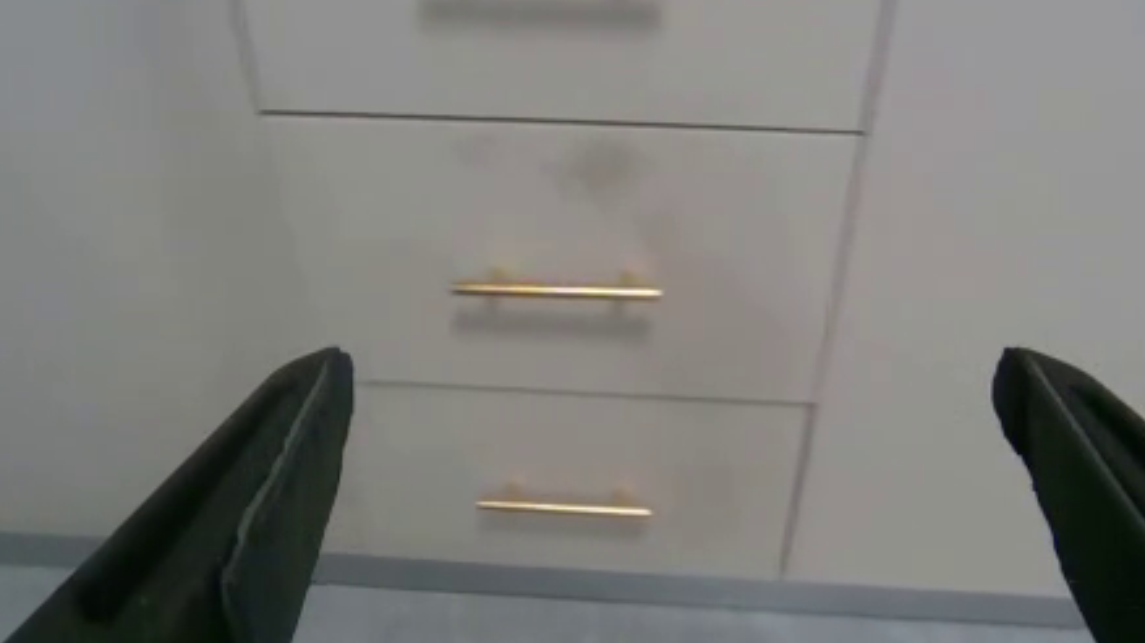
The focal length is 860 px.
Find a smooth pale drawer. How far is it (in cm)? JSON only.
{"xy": [709, 37], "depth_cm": 53.6}
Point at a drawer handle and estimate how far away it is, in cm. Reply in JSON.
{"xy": [511, 500], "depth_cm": 79.4}
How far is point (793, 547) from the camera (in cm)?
81.4
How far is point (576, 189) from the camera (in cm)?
60.1
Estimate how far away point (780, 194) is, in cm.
59.6
